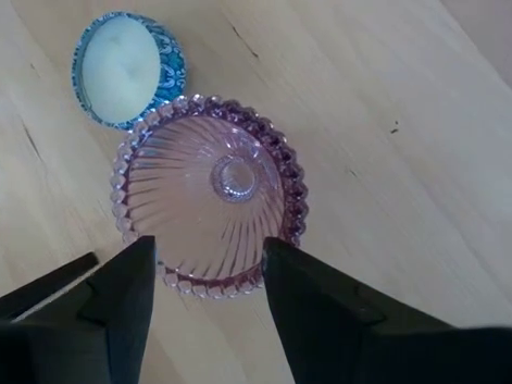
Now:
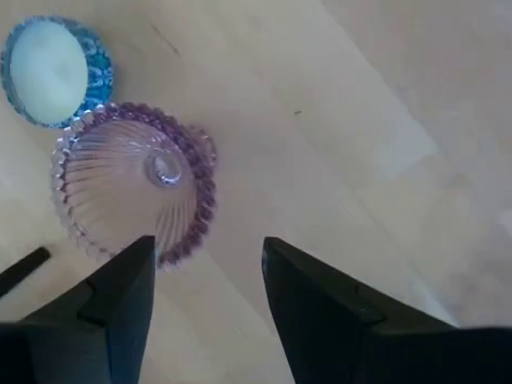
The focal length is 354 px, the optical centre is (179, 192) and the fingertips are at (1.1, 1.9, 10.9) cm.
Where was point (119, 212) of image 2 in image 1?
[177, 221]
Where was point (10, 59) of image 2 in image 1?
[83, 55]
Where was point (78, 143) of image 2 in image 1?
[149, 137]
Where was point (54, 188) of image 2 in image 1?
[115, 186]
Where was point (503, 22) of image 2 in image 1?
out of view
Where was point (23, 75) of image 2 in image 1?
[94, 72]
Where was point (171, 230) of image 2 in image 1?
[237, 251]
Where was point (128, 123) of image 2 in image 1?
[208, 121]
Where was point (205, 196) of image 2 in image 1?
[294, 220]
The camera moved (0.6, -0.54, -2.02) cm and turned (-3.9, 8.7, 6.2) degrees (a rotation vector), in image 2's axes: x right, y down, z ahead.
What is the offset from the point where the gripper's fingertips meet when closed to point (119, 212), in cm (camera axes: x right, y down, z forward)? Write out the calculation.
Same point in image 1: (177, 221)
Lens distortion: small
Without the rotation = (177, 221) rotated by (3.9, -8.7, -6.2) degrees = (125, 200)
Shift in y = 200 − 212 = -12 px
Pixels from centre = 200 − 192 = 8 px
Depth = (focal length × move down − pixels from centre × move ahead) ÷ shift = (354 × (-0.54) − 8 × (-2.02)) ÷ (-12) = (-191.16 − (-16.16)) ÷ (-12) = -175 ÷ (-12) = 14.6 cm
Right of the camera = (x − centre x) × depth ÷ focal length = (119 − 179) × 14.6 ÷ 354 = -2.5 cm
Down from the camera = (y − centre y) × depth ÷ focal length = (212 − 192) × 14.6 ÷ 354 = 0.8 cm
From the fingertips = (right, down, depth) − fingertips = (-2.5, 0.8, 14.6) − (1.1, 1.9, 10.9) = (-3.6, -1.1, 3.7) cm
Between the fingers? no
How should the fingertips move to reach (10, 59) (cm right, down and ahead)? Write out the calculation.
Same point in image 1: (83, 55)
Lens distortion: small
Without the rotation = (83, 55) rotated by (3.9, -8.7, -6.2) degrees = (1, 33)
Shift in y = 33 − 59 = -26 px
Pixels from centre = 33 − 192 = -159 px
Depth = (focal length × move down − pixels from centre × move ahead) ÷ shift = (354 × (-0.54) − (-159) × (-2.02)) ÷ (-26) = (-191.16 − 321.18) ÷ (-26) = -512.34 ÷ (-26) = 19.7 cm
Right of the camera = (x − centre x) × depth ÷ focal length = (10 − 179) × 19.7 ÷ 354 = -9.4 cm
Down from the camera = (y − centre y) × depth ÷ focal length = (59 − 192) × 19.7 ÷ 354 = -7.4 cm
From the fingertips = (right, down, depth) − fingertips = (-9.4, -7.4, 19.7) − (1.1, 1.9, 10.9) = (-10.5, -9.3, 8.8) cm
Between the fingers? no
